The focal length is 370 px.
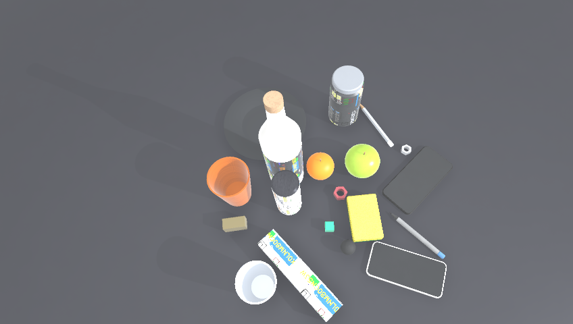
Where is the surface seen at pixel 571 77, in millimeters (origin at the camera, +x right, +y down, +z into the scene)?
(678, -200, 867)

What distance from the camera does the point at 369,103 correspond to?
876 millimetres

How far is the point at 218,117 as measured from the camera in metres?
0.890

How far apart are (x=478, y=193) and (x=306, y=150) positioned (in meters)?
0.378

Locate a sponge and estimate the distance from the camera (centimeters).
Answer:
[364, 218], 74.0 centimeters

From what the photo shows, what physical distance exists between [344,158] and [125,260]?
519 mm

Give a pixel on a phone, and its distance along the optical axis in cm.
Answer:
[407, 269], 71.2 cm

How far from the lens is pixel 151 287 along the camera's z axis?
2.427 ft

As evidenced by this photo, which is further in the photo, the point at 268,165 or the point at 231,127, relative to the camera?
the point at 231,127

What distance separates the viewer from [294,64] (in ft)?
3.077

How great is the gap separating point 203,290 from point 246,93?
46.2cm

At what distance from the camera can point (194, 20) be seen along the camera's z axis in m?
1.022

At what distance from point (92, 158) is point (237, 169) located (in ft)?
1.219

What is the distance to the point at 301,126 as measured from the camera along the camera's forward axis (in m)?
0.849

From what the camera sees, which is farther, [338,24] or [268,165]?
[338,24]

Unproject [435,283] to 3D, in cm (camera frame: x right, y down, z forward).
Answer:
(28.5, 23.2, 69.9)

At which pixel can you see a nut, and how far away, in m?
(337, 196), 0.776 m

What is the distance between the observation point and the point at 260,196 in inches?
31.57

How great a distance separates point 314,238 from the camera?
2.483ft

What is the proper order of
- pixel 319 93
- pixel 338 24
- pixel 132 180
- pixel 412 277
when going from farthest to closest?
1. pixel 338 24
2. pixel 319 93
3. pixel 132 180
4. pixel 412 277

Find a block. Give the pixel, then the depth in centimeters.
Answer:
[234, 223], 75.2 centimeters
